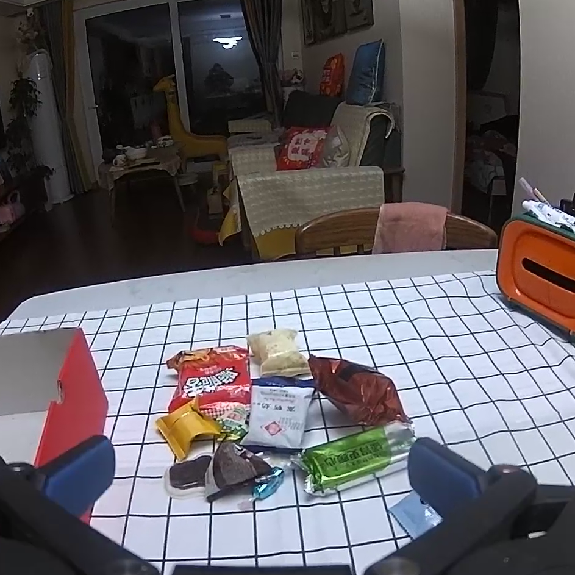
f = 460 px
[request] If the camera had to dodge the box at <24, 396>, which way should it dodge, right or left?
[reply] Right.
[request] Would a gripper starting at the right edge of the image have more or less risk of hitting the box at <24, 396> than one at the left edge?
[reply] Less.
